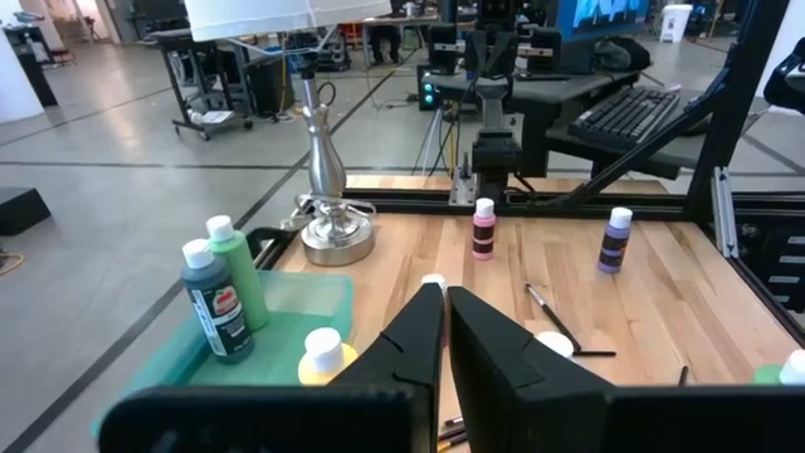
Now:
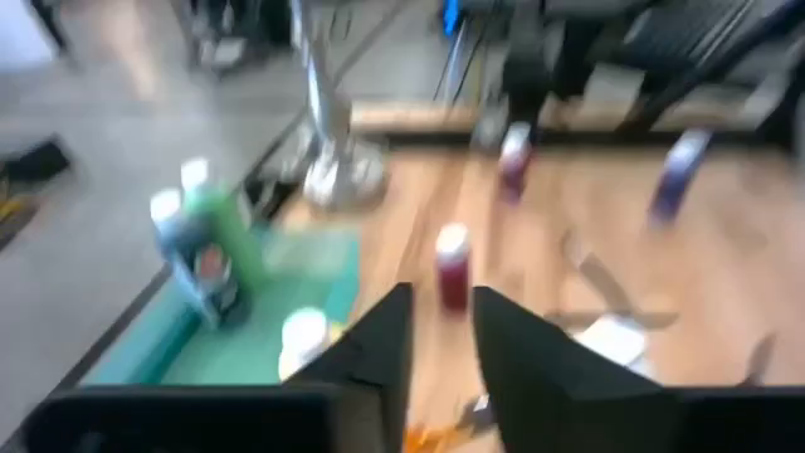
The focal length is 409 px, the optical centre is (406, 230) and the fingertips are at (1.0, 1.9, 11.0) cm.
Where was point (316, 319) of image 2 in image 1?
[334, 336]
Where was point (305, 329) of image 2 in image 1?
[320, 342]
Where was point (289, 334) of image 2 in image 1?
[307, 346]
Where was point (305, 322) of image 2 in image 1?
[324, 337]
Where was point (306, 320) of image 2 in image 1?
[325, 335]
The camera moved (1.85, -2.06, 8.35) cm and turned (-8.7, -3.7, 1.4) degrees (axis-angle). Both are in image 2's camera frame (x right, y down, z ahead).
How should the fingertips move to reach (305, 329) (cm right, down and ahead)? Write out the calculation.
Same point in image 1: (320, 342)
Lens distortion: small
With the camera's turn undone = (320, 342) rotated by (8.7, 3.7, -1.4) degrees = (351, 278)
Disparity in y = 278 - 329 = -51 px
Pixels from centre = 278 - 230 = 48 px
Depth = (focal length × move down - pixels from centre × move ahead) / disparity = (409 × (-2.06) - 48 × 8.35) / (-51) = (-842.54 - 400.8) / (-51) = -1243.34 / (-51) = 24.4 cm
Right of the camera = (x - centre x) × depth / focal length = (305 - 406) × 24.4 / 409 = -6.0 cm
Down from the camera = (y - centre y) × depth / focal length = (329 - 230) × 24.4 / 409 = 5.9 cm
Offset = (right, down, depth) - fingertips = (-6.0, 5.9, 24.4) - (1.0, 1.9, 11.0) = (-7.0, 4.0, 13.4) cm
If I closed now, would that point be between the fingertips? no
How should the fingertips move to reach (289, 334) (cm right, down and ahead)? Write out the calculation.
Same point in image 1: (307, 346)
Lens distortion: small
With the camera's turn undone = (307, 346) rotated by (8.7, 3.7, -1.4) degrees = (339, 282)
Disparity in y = 282 - 334 = -52 px
Pixels from centre = 282 - 230 = 52 px
Depth = (focal length × move down - pixels from centre × move ahead) / disparity = (409 × (-2.06) - 52 × 8.35) / (-52) = (-842.54 - 434.2) / (-52) = -1276.74 / (-52) = 24.6 cm
Right of the camera = (x - centre x) × depth / focal length = (289 - 406) × 24.6 / 409 = -7.0 cm
Down from the camera = (y - centre y) × depth / focal length = (334 - 230) × 24.6 / 409 = 6.3 cm
Offset = (right, down, depth) - fingertips = (-7.0, 6.3, 24.6) - (1.0, 1.9, 11.0) = (-8.0, 4.4, 13.6) cm
If I closed now, would that point be between the fingertips? no
